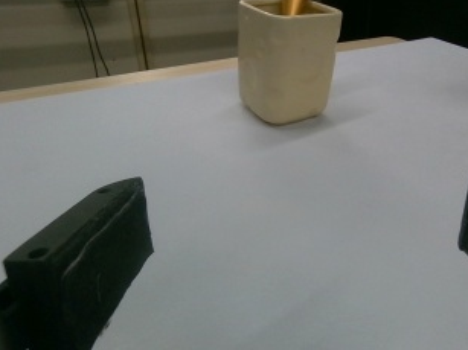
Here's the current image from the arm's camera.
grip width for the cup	98 mm
